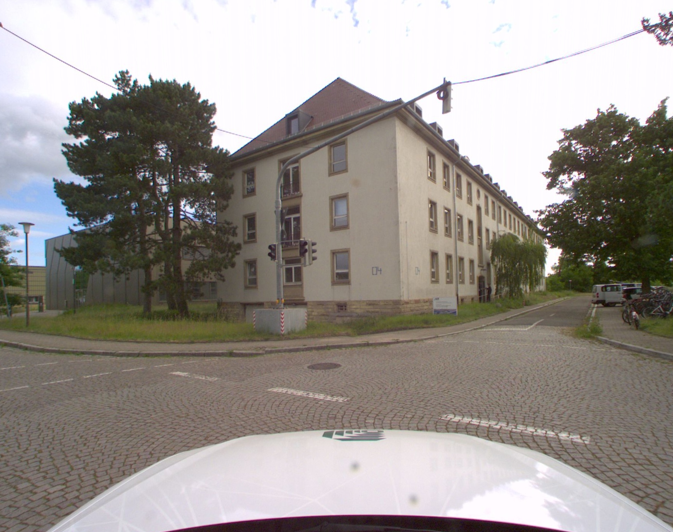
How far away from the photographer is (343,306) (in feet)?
77.9

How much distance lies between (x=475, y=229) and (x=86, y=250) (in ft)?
97.6

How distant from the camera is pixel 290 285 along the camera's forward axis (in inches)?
1030

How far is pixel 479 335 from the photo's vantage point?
12.7 m

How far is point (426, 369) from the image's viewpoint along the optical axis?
7.19 m

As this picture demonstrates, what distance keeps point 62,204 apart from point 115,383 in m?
21.7

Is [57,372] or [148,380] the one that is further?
[57,372]

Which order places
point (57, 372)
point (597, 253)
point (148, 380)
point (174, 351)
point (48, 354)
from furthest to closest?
point (597, 253) → point (48, 354) → point (174, 351) → point (57, 372) → point (148, 380)

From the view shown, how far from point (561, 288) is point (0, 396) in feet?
271

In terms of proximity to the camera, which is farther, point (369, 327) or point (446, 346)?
point (369, 327)

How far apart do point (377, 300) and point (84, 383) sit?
55.0 ft

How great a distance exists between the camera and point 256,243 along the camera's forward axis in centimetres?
2849

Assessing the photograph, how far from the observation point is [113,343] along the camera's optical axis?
13145mm

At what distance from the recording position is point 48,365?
30.5 feet

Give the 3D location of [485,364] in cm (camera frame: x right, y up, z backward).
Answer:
(309, -202, -753)

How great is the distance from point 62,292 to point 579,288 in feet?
302

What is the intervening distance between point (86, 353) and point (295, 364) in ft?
25.4

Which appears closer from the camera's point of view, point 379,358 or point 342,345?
point 379,358

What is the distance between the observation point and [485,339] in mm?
11597

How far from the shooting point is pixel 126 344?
13.0 meters

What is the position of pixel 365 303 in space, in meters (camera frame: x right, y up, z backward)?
(1.80, -2.28, -22.61)

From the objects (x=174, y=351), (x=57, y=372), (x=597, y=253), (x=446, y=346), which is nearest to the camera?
(x=57, y=372)

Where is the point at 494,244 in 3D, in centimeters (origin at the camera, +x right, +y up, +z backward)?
(1541, 202, -3601)
